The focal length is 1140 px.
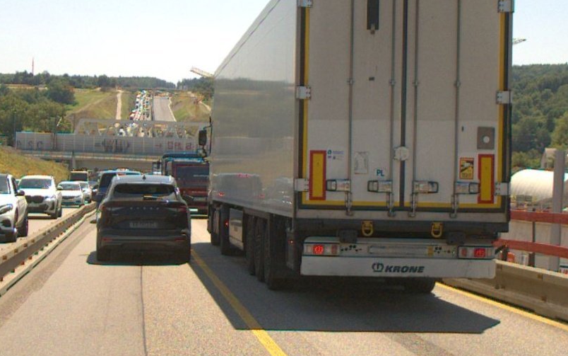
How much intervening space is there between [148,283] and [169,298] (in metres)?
2.23

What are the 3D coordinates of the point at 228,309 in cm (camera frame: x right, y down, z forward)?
(-67, 150, 1369)

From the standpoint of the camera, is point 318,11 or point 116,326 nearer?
point 116,326

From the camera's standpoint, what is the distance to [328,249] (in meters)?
13.4

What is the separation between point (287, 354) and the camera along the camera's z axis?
1023 centimetres

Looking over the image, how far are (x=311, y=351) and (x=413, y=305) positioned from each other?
14.9 feet

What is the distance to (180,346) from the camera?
10.6 metres

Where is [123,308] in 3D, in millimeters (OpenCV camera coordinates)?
(-1947, 1504, 13743)

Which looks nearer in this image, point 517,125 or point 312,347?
point 312,347

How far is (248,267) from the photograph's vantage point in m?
20.5

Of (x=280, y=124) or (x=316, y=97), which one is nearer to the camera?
(x=316, y=97)

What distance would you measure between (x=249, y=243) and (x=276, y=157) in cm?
436

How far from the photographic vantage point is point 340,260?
13358 mm

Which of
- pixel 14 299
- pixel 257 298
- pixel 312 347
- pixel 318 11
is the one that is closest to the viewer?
pixel 312 347

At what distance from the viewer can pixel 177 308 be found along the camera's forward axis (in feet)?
44.8

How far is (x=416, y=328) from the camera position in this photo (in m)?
12.6

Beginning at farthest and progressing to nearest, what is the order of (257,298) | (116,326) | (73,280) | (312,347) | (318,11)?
(73,280)
(257,298)
(318,11)
(116,326)
(312,347)

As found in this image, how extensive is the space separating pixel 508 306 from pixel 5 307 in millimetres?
6409

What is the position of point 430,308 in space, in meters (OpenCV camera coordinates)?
(1.81, 1.55, 14.45)

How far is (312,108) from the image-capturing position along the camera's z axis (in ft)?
43.5

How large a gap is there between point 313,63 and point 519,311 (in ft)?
13.3

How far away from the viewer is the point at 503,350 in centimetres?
1096

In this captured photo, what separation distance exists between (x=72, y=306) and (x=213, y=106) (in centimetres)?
1382
